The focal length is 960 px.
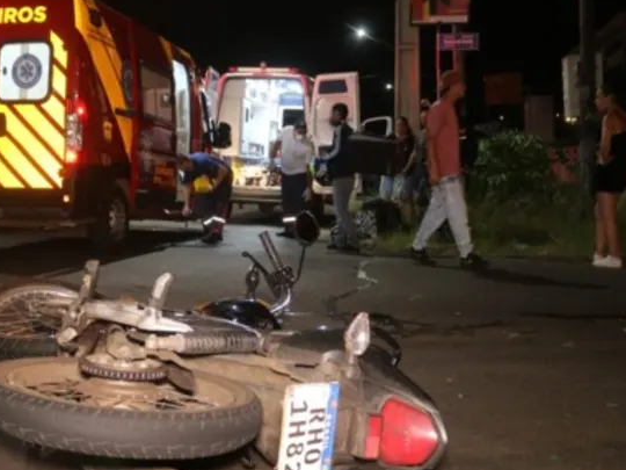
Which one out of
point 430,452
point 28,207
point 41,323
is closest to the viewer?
point 430,452

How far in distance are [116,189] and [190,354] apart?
7.08 metres

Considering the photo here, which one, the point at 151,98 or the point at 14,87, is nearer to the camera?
the point at 14,87

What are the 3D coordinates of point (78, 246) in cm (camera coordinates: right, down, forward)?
(-277, 14, 1109)

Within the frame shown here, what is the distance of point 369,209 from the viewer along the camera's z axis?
13.0 metres

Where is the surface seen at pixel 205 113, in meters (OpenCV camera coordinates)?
(-1.65, -1.87, 14.61)

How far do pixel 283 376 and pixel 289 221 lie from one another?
4252 millimetres

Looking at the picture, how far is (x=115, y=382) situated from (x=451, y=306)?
4.43m

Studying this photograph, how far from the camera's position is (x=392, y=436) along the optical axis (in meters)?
3.45

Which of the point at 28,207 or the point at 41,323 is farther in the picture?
the point at 28,207

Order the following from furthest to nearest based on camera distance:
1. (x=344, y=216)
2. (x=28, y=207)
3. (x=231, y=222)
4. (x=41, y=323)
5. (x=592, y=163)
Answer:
(x=231, y=222) → (x=592, y=163) → (x=344, y=216) → (x=28, y=207) → (x=41, y=323)

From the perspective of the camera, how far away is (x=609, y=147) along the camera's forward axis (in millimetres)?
9824

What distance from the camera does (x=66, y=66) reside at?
29.4ft

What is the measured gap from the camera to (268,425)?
3.52 metres

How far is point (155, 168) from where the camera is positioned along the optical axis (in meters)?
11.7

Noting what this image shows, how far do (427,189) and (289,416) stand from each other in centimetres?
1166

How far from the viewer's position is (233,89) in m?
19.9

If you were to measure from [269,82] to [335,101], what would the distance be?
5.23 feet

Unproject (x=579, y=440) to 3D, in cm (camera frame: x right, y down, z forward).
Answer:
(115, 89, 430)

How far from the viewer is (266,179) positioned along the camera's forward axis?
1845 centimetres

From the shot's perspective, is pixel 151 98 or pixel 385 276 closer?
pixel 385 276

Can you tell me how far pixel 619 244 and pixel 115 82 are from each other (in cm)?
565

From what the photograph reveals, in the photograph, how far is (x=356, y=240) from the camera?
1148 cm
